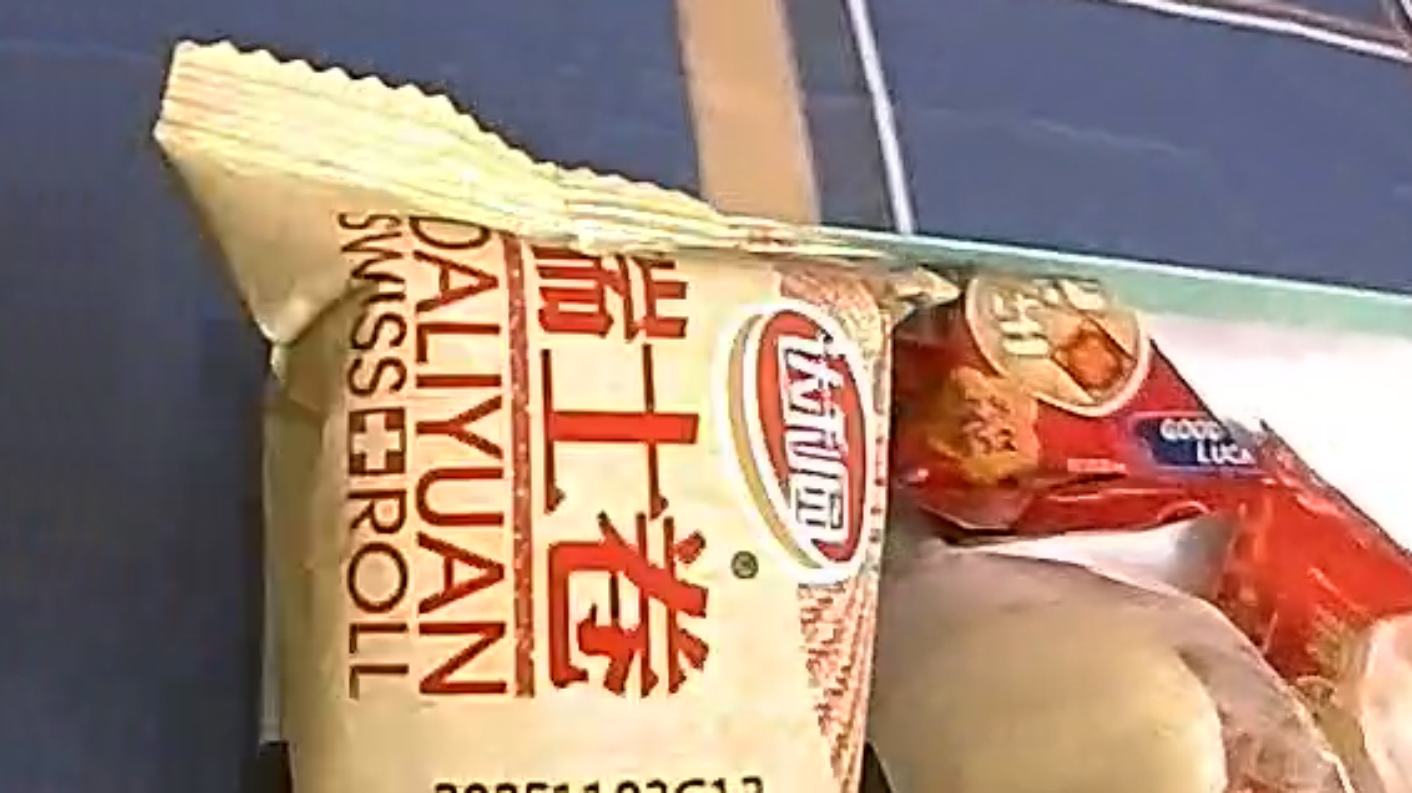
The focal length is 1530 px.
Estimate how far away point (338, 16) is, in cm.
33.2
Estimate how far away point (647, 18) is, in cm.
34.9
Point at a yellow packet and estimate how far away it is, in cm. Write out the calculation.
Position in the image: (580, 477)
Opposite edges: (283, 714), (870, 666)
Span in the image = √((870 - 283)² + (714 - 666)²) = 589 px
Actual span ≈ 3.9 cm
Depth = focal length · actual span / span in the image = 1530 · 3.9 / 589 = 10.1 cm
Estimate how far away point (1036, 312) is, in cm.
25.8
